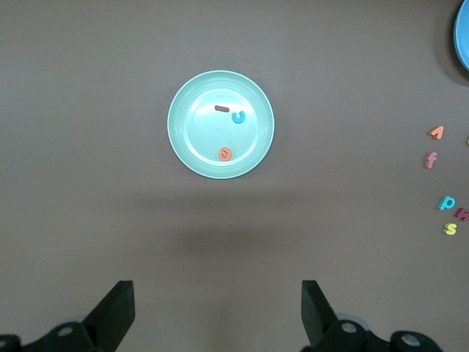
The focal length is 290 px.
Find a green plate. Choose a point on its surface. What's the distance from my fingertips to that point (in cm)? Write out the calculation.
Where the fingertips would meet: at (219, 286), depth ≈ 16.4 cm
Green plate: at (201, 130), depth ≈ 54.3 cm
Ahead = object depth - fingertip depth = 54.3 - 16.4 = 37.9 cm
Right of the fingertips ≈ -5.8 cm
Down from the fingertips ≈ -15.6 cm
Total distance = √(ahead² + right² + down²) = √(37.9² + (-5.8)² + (-15.6)²) = 41.4 cm
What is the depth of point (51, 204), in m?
0.558
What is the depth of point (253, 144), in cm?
55.0
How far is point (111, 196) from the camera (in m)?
0.561
